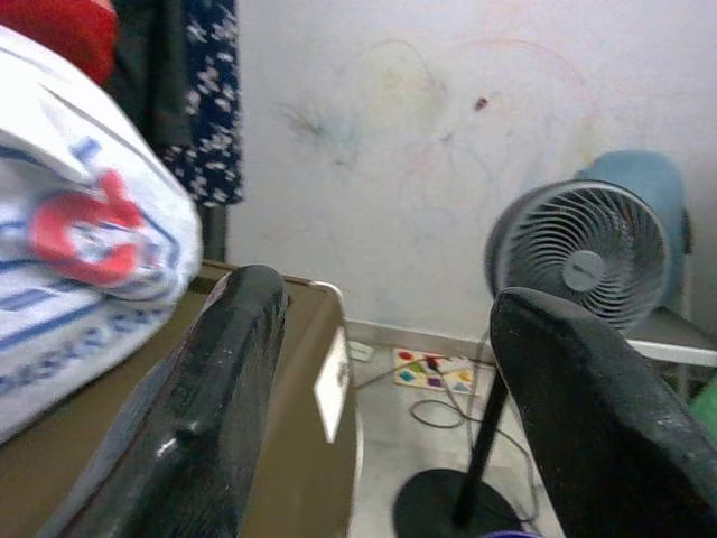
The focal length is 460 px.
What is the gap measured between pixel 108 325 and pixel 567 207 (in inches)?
23.88

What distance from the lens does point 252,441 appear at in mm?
74

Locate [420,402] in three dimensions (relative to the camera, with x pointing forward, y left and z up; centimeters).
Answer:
(134.8, -17.7, -39.8)

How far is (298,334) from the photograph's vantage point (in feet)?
1.13

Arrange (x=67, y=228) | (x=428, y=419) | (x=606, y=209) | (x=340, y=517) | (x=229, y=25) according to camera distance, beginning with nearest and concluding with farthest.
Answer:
(x=67, y=228) → (x=340, y=517) → (x=606, y=209) → (x=229, y=25) → (x=428, y=419)

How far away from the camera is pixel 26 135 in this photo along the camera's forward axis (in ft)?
0.67

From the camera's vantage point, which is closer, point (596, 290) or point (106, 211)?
point (106, 211)

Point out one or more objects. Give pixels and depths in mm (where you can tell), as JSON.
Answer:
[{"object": "brown case", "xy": [304, 450], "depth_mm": 291}, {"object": "scribbled white wall", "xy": [448, 135]}, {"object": "grey pedestal fan", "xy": [588, 270], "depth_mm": 665}, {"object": "white printed bag", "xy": [78, 281], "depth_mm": 248}]

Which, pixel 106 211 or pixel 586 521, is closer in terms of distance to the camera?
pixel 586 521

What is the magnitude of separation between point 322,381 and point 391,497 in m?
0.82

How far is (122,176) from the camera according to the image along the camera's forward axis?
30.1 centimetres

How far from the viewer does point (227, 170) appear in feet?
3.70

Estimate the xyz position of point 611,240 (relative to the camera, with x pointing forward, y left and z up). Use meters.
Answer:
(0.669, -0.370, 0.042)

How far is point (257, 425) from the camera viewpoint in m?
0.08

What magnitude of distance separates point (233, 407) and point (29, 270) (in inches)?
8.75

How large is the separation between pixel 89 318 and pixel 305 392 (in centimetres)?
13.7

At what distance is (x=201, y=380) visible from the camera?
6.0cm

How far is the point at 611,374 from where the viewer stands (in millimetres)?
63
